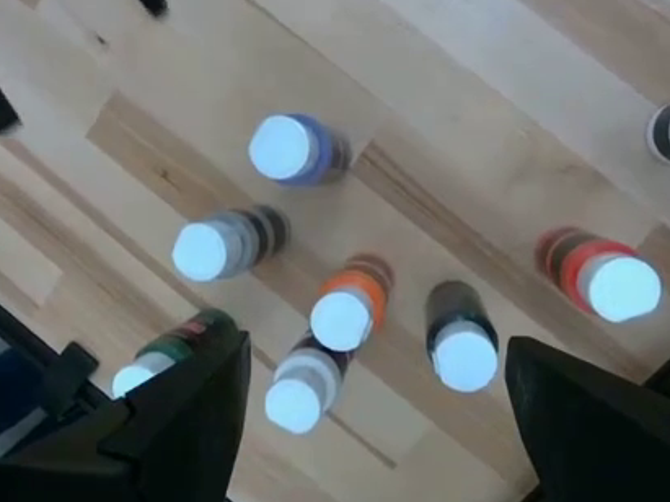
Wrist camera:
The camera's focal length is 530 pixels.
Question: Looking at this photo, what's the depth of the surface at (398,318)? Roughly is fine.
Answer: approximately 329mm

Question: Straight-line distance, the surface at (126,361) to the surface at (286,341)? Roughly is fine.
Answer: approximately 117mm

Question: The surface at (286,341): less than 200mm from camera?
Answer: no

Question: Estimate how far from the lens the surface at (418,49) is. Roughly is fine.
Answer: approximately 306mm

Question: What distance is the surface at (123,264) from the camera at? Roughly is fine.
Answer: approximately 356mm

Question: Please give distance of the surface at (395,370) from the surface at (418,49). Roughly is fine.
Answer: approximately 193mm

